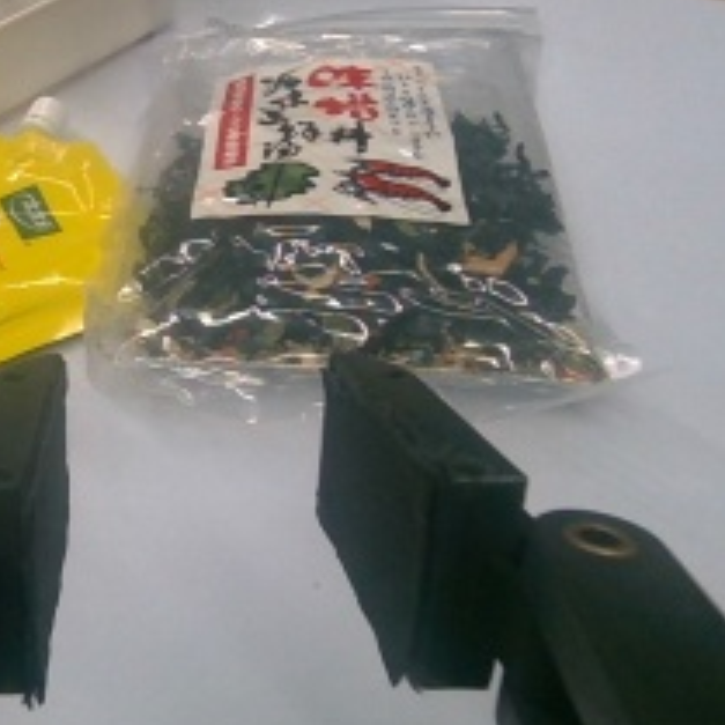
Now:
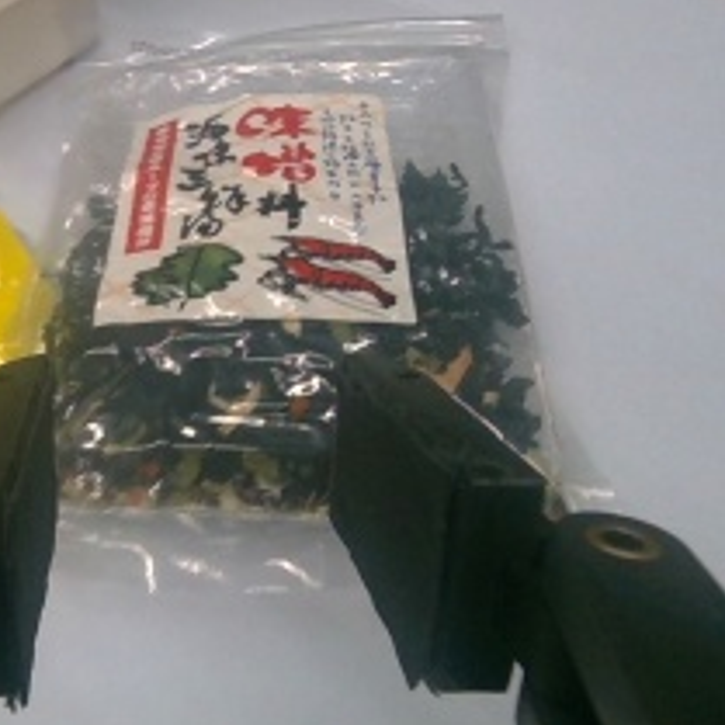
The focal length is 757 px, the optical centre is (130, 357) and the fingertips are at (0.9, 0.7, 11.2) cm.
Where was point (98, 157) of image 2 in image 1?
[183, 103]
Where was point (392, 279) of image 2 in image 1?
[448, 193]
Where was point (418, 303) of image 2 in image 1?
[469, 211]
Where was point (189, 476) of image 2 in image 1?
[273, 337]
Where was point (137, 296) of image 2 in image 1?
[228, 198]
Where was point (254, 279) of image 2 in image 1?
[330, 187]
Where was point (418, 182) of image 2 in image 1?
[466, 126]
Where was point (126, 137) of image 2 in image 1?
[208, 87]
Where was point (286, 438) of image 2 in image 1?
[359, 306]
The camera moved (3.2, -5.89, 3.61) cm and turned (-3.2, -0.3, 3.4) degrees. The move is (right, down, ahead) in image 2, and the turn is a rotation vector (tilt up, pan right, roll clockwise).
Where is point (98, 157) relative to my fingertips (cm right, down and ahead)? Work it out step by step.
Same point in image 1: (183, 103)
Lens distortion: small
Without the rotation = (183, 103) rotated by (3.2, 0.3, -3.4) degrees = (171, 52)
Shift in y = 52 − 157 = -105 px
Pixels from centre = 52 − 357 = -305 px
Depth = (focal length × move down − pixels from centre × move ahead) / shift = (757 × (-5.89) − (-305) × 3.61) / (-105) = (-4458.73 − (-1101.05)) / (-105) = -3357.68 / (-105) = 32.0 cm
Right of the camera = (x − centre x) × depth / focal length = (98 − 130) × 32.0 / 757 = -1.4 cm
Down from the camera = (y − centre y) × depth / focal length = (157 − 357) × 32.0 / 757 = -8.5 cm
From the fingertips = (right, down, depth) − fingertips = (-1.4, -8.5, 32.0) − (0.9, 0.7, 11.2) = (-2.3, -9.2, 20.8) cm
Between the fingers? no
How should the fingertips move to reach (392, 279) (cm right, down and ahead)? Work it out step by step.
Same point in image 1: (448, 193)
Lens distortion: small
Without the rotation = (448, 193) rotated by (3.2, 0.3, -3.4) degrees = (446, 129)
Shift in y = 129 − 279 = -150 px
Pixels from centre = 129 − 357 = -228 px
Depth = (focal length × move down − pixels from centre × move ahead) / shift = (757 × (-5.89) − (-228) × 3.61) / (-150) = (-4458.73 − (-823.08)) / (-150) = -3635.65 / (-150) = 24.2 cm
Right of the camera = (x − centre x) × depth / focal length = (392 − 130) × 24.2 / 757 = 8.4 cm
Down from the camera = (y − centre y) × depth / focal length = (279 − 357) × 24.2 / 757 = -2.5 cm
From the fingertips = (right, down, depth) − fingertips = (8.4, -2.5, 24.2) − (0.9, 0.7, 11.2) = (7.5, -3.2, 13.0) cm
Between the fingers? no
